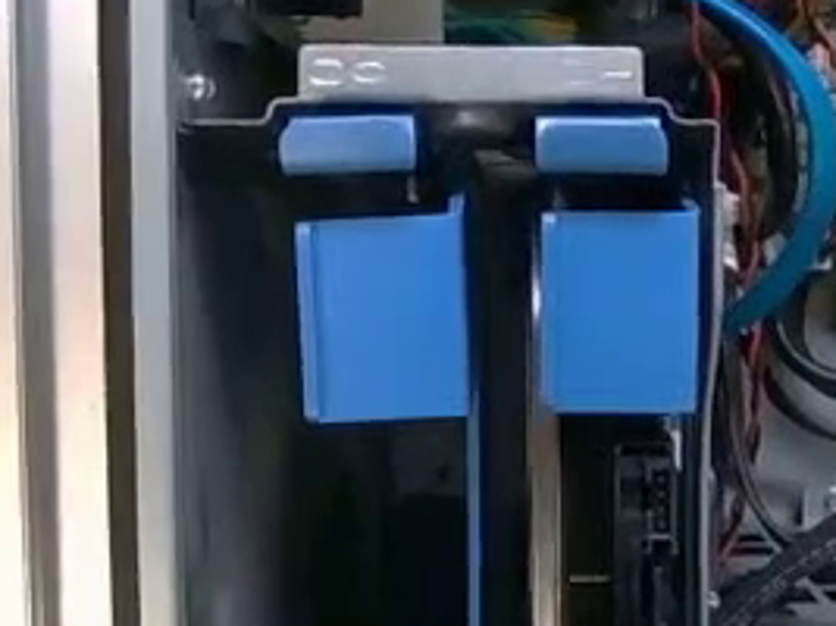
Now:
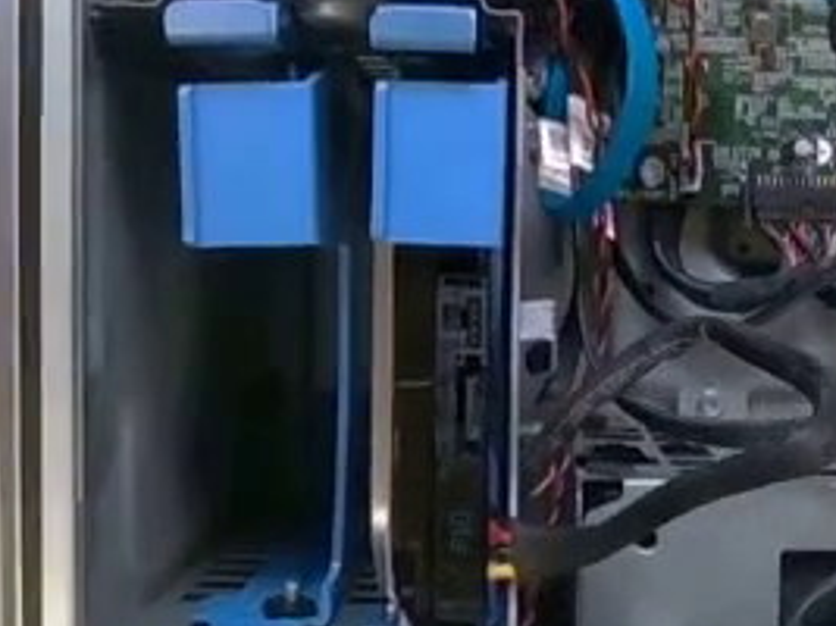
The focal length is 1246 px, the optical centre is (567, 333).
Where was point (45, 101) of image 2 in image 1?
[135, 257]
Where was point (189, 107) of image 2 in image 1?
[309, 251]
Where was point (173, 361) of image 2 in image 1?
[267, 519]
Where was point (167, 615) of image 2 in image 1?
out of view
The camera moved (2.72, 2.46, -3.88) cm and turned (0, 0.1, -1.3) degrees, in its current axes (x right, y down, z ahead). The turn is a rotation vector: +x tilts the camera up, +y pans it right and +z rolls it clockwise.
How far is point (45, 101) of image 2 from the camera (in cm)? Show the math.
In image 1: (135, 257)
Lens distortion: small
With the camera's turn undone = (135, 257) rotated by (0, -0.1, 1.3) degrees = (134, 247)
Disparity in y = 247 − 101 = 146 px
Pixels from centre = 247 − 333 = -86 px
Depth = (focal length × move down − pixels from centre × move ahead) / disparity = (1246 × 2.46 − (-86) × (-3.88)) / 146 = (3065.16 − 333.68) / 146 = 2731.48 / 146 = 18.7 cm
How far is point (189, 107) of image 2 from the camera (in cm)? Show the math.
In image 1: (309, 251)
Lens distortion: small
With the camera's turn undone = (309, 251) rotated by (0, -0.1, 1.3) degrees = (309, 245)
Disparity in y = 245 − 107 = 138 px
Pixels from centre = 245 − 333 = -88 px
Depth = (focal length × move down − pixels from centre × move ahead) / disparity = (1246 × 2.46 − (-88) × (-3.88)) / 138 = (3065.16 − 341.44) / 138 = 2723.72 / 138 = 19.7 cm
